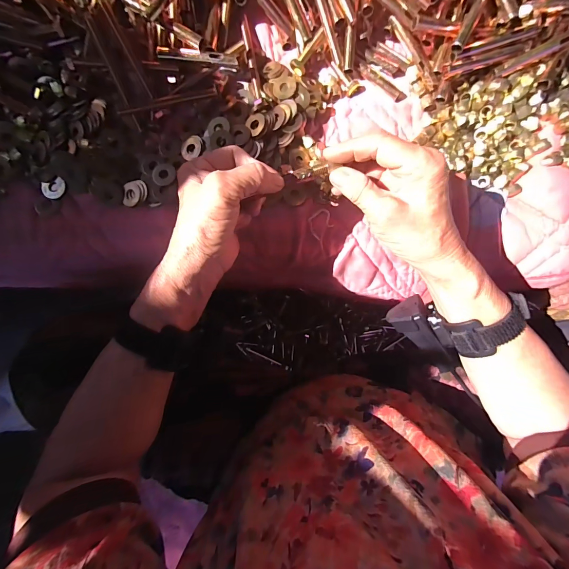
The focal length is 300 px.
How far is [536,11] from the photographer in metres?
0.305

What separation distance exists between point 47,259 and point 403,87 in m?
0.419

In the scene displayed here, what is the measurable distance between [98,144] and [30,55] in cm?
11.2

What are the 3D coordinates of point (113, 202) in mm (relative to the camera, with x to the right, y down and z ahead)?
(-178, -85, 309)

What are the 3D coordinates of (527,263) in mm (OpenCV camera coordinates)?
(269, -24, 330)

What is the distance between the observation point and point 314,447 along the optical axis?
0.313 metres

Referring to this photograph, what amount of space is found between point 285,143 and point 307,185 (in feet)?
0.159

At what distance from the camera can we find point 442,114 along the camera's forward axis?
0.315m

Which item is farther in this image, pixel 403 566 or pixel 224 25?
pixel 224 25

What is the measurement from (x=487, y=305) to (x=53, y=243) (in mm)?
409

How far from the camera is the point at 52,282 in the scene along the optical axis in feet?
1.026

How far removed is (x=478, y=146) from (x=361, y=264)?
6.86 inches

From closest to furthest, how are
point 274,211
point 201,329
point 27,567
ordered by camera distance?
1. point 27,567
2. point 201,329
3. point 274,211

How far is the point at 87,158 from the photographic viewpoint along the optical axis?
0.309 meters

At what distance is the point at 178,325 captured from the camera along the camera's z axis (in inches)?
9.71

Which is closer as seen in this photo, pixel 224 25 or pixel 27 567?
pixel 27 567

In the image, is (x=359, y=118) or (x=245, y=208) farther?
(x=359, y=118)

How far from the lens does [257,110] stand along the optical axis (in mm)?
313

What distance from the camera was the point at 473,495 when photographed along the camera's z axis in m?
0.218

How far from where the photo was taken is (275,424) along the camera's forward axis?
35.4cm

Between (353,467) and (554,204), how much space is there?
0.341m

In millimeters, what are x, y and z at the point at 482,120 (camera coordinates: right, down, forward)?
(213, -177, 320)

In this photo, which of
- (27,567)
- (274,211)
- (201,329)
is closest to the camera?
(27,567)
